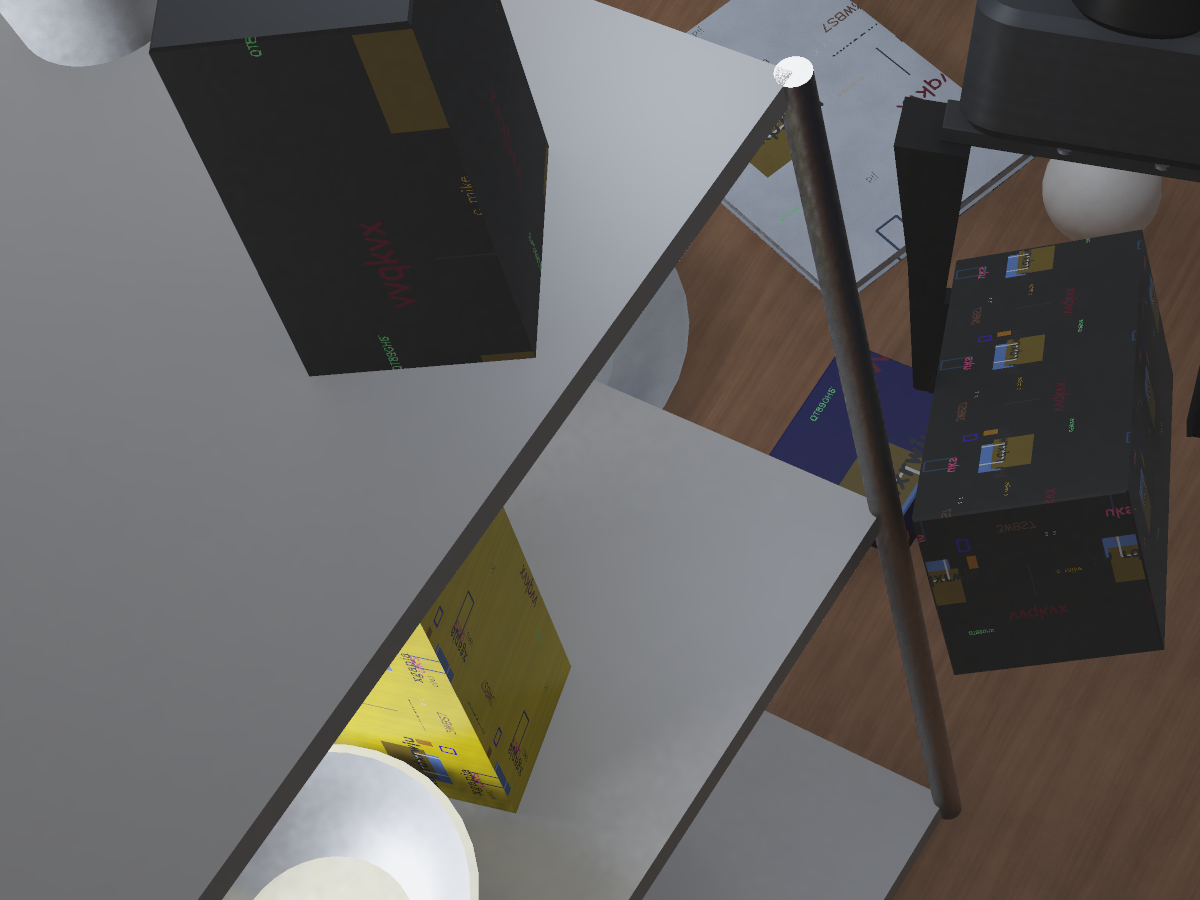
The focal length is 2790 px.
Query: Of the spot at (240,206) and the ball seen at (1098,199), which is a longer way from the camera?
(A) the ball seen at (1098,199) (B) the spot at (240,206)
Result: (A) the ball seen at (1098,199)
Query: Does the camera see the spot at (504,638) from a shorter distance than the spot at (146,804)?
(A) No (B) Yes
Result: (A) No
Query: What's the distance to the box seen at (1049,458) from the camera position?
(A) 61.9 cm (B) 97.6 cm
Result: (B) 97.6 cm
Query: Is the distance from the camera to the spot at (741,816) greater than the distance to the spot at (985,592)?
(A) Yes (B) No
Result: (A) Yes
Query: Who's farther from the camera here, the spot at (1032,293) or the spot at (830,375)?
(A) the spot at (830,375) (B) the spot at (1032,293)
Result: (A) the spot at (830,375)
